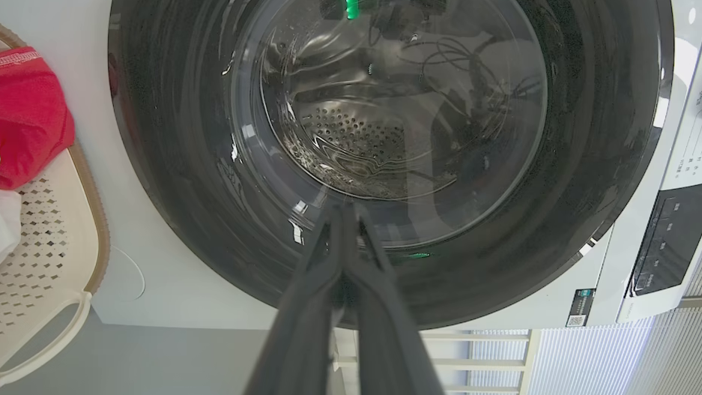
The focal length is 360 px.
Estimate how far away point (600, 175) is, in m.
0.30
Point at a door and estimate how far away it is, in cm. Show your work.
Position in the image: (174, 112)
Endpoints: (120, 107), (654, 107)
Span in pixels = 654 - 120 = 534 px
Physical span ≈ 42.6 cm
Depth = focal length · physical span / span in pixels = 360 · 42.6 / 534 = 28.7 cm
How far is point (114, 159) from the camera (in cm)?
36.5
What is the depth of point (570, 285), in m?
0.40
